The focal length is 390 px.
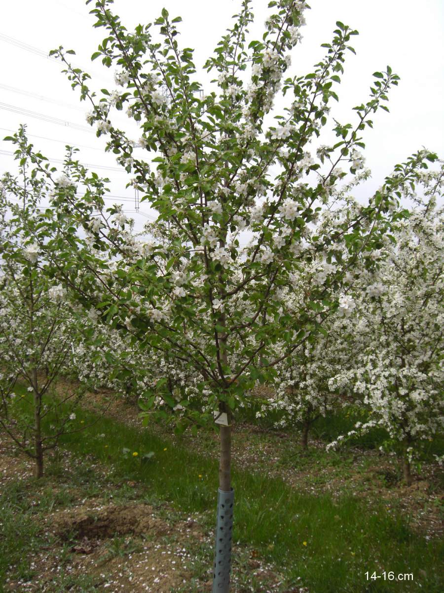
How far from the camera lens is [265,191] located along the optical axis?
2.38 m

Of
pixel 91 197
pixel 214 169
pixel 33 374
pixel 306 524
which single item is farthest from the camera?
pixel 33 374

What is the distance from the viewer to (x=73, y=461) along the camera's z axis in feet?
16.7

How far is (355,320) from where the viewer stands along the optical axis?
5.31 metres

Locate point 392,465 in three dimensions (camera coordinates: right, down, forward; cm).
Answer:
(239, 236, 554)

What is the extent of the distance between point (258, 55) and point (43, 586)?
12.8 ft

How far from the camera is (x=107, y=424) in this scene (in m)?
6.47

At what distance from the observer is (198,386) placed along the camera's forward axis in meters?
2.25

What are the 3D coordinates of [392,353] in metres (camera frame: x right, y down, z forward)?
(2.08, 0.69, 4.81)

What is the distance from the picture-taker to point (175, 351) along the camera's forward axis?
2438 millimetres

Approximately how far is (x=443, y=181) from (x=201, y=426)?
4.11 meters

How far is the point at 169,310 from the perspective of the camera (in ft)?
7.84

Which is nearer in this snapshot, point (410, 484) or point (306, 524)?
point (306, 524)

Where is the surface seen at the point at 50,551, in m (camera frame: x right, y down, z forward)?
(-1.45, 2.14, 3.32)

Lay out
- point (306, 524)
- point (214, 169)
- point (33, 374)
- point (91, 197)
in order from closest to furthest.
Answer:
point (214, 169) < point (91, 197) < point (306, 524) < point (33, 374)

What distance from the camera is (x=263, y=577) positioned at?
3090 mm

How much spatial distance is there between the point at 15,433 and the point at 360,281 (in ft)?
18.4

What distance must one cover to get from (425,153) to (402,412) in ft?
11.8

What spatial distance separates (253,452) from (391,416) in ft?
7.39

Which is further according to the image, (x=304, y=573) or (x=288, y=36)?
(x=304, y=573)

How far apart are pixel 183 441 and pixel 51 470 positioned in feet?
7.23

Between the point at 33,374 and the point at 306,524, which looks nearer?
the point at 306,524

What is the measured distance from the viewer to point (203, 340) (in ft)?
8.82
